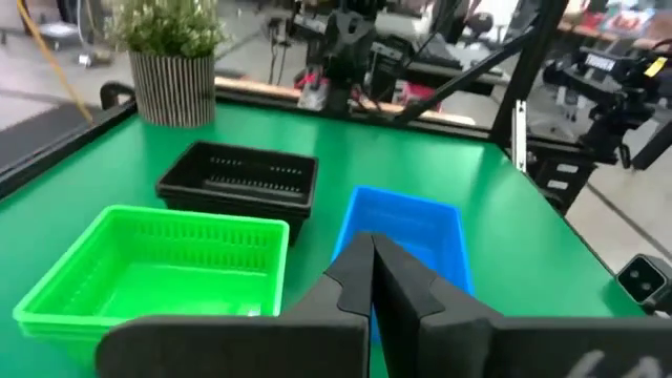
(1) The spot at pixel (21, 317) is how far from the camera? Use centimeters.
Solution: 19.8
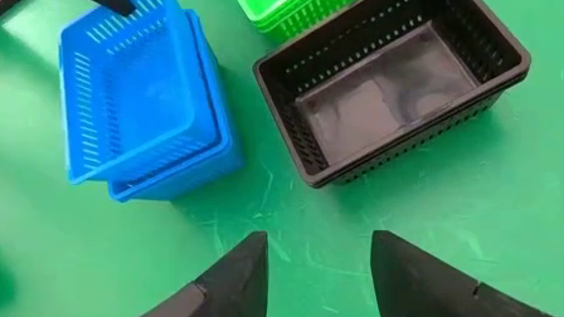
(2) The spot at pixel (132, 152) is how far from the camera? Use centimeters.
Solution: 28.9
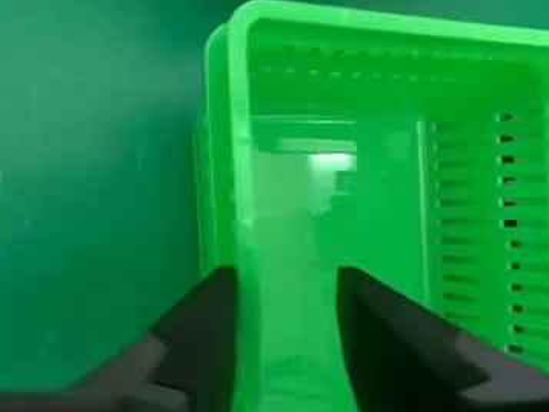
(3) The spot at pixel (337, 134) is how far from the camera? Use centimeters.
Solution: 18.0
